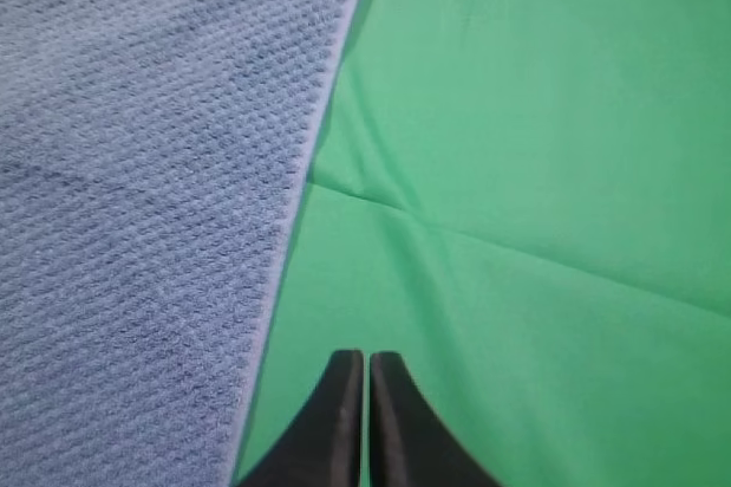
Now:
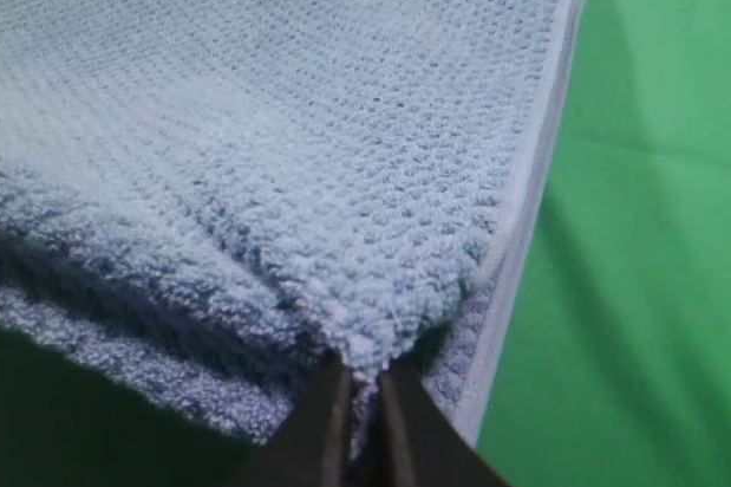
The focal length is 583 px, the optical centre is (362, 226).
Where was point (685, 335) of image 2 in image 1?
[579, 401]
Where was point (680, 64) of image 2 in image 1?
[591, 130]
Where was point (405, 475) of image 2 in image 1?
on the gripper
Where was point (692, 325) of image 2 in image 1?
[586, 392]
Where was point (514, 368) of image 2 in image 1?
hidden
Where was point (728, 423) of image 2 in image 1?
out of view
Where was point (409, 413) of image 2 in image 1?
on the gripper
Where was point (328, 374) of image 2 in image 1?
on the gripper
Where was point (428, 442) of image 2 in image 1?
on the gripper
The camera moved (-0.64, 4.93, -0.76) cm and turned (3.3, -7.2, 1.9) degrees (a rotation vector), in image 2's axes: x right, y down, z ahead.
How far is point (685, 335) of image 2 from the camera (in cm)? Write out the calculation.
In image 1: (579, 401)
Lens distortion: small
Corrected for the turn = (579, 401) rotated by (-3.3, 7.2, -1.9) degrees = (679, 441)
Disparity in y = 441 - 335 = 106 px
Pixels from centre = 441 - 226 = 215 px
Depth = (focal length × move down - pixels from centre × move ahead) / disparity = (583 × 4.93 - 215 × (-0.76)) / 106 = (2874.19 - (-163.4)) / 106 = 3037.59 / 106 = 28.7 cm
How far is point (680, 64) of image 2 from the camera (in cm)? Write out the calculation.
In image 1: (591, 130)
Lens distortion: small
Corrected for the turn = (591, 130) rotated by (-3.3, 7.2, -1.9) degrees = (675, 150)
Disparity in y = 150 - 64 = 86 px
Pixels from centre = 150 - 226 = -76 px
Depth = (focal length × move down - pixels from centre × move ahead) / disparity = (583 × 4.93 - (-76) × (-0.76)) / 86 = (2874.19 - 57.76) / 86 = 2816.43 / 86 = 32.7 cm
